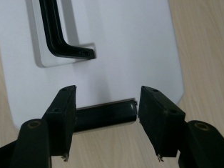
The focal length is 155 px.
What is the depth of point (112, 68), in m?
0.150
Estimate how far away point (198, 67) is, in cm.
30.1
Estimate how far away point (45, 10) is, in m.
0.112
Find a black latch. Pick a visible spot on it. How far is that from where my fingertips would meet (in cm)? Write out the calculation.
Where the fingertips would meet: at (104, 97), depth ≈ 11.2 cm
Black latch: at (103, 115), depth ≈ 14.8 cm
Ahead = object depth - fingertip depth = 14.8 - 11.2 = 3.6 cm
Right of the fingertips ≈ 0.2 cm
Down from the fingertips ≈ 2.0 cm
Straight-line distance = sqrt(ahead^2 + right^2 + down^2) = sqrt(3.6^2 + 0.2^2 + 2.0^2) = 4.1 cm
